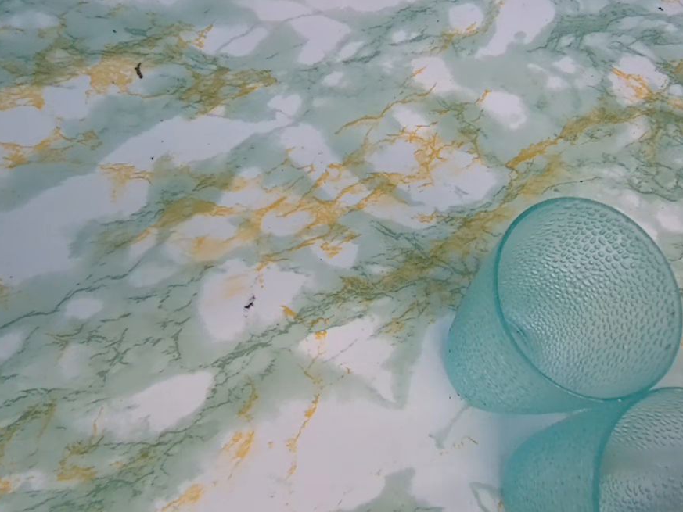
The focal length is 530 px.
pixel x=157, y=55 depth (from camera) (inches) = 13.8
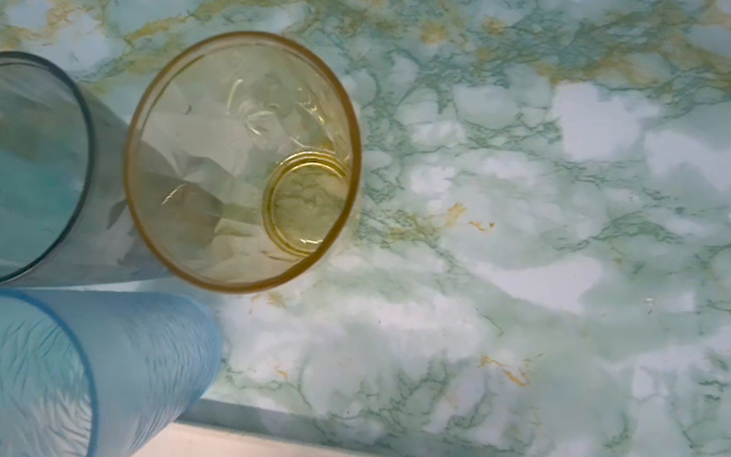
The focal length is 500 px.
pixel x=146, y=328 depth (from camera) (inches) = 8.6
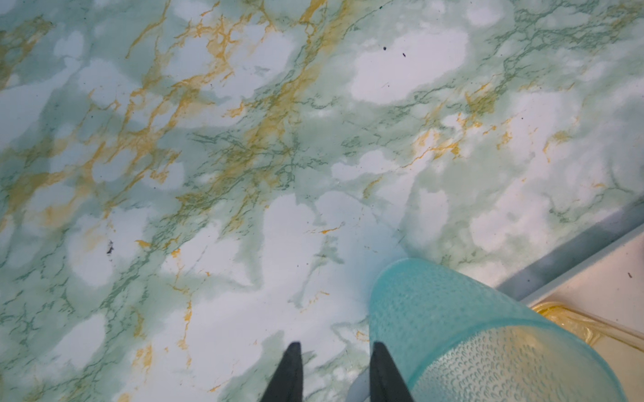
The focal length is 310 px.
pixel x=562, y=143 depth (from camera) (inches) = 7.9
